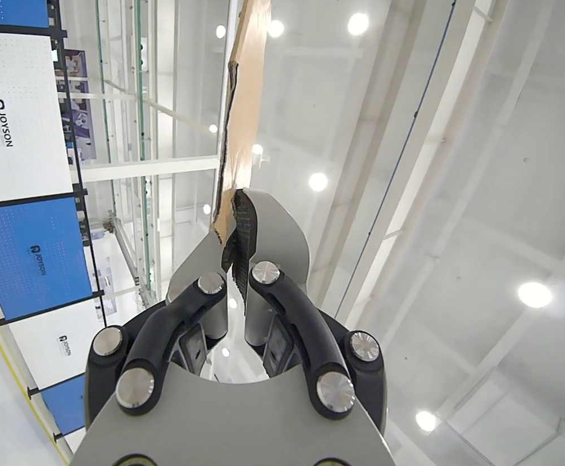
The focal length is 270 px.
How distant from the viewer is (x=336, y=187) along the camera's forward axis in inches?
177.04

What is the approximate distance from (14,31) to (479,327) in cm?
622.7

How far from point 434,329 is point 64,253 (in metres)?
5.290

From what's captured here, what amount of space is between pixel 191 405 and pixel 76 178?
3211 mm

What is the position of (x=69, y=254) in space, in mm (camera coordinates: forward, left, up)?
(2678, 2317, -255)

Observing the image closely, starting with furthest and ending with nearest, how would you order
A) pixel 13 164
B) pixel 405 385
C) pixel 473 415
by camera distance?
1. pixel 405 385
2. pixel 473 415
3. pixel 13 164

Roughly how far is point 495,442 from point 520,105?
4727mm

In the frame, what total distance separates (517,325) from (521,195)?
1701 mm

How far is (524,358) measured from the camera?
12.593 ft

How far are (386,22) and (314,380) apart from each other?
454.6cm

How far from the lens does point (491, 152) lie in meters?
3.666

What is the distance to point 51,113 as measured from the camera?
1.991 metres

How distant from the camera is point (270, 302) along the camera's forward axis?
0.083 meters

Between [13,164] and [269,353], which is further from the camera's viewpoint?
[13,164]

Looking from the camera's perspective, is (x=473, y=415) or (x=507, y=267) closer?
(x=507, y=267)

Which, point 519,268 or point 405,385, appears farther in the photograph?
point 405,385

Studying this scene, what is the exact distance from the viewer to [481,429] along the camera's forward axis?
434.7 centimetres

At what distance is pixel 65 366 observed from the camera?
3.403 m

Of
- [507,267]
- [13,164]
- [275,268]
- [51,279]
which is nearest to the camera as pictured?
[275,268]

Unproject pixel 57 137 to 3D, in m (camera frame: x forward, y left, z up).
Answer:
(2.104, 2.047, 0.852)

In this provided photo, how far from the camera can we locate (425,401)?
4.947 metres

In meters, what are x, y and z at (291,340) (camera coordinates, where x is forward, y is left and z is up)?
(0.079, -0.002, -0.030)

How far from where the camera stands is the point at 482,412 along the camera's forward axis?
14.179 ft
